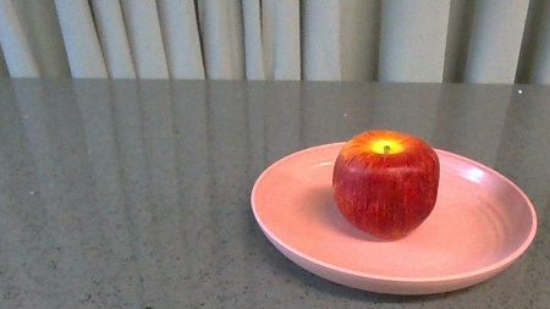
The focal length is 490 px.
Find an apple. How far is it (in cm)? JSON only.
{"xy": [385, 185], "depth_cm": 30.0}
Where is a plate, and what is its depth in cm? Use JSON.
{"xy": [474, 237], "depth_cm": 34.0}
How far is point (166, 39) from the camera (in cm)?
69.1
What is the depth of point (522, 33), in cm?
69.1
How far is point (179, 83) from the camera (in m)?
0.70
